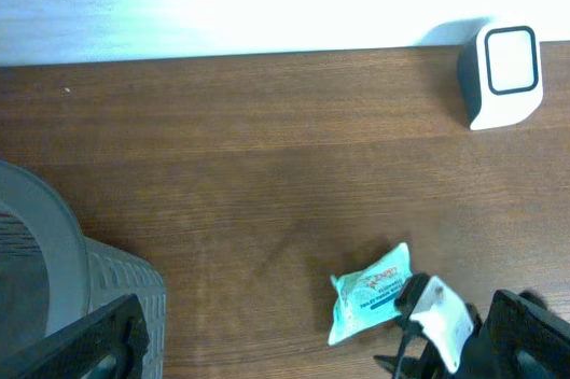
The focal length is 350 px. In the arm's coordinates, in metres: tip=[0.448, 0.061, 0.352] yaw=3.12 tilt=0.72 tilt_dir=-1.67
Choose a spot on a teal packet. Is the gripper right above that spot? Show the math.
Teal packet: at (369, 288)
Spot straight below the gripper: (297, 288)
Gap right in the picture: about 0.087 m
Gap up in the picture: about 0.002 m
Picture right, in the arm's axes = (cos(yaw), sin(yaw)) = (cos(3.12), sin(3.12)) = (-1.000, 0.022)
Picture up, in the arm's axes = (-sin(yaw), cos(yaw)) = (-0.022, -1.000)
Move = gap right * picture right + gap up * picture up = 0.087 * (-1.000, 0.022) + 0.002 * (-0.022, -1.000) = (-0.087, 0.000) m
Target = tip + move = (0.448, 0.061) + (-0.087, 0.000) = (0.361, 0.061) m
Length of the move = sqrt((-0.087)^2 + 0.000^2) = 0.087 m
Lined up (within 0.02 m)? 0.087 >= 0.02, so no
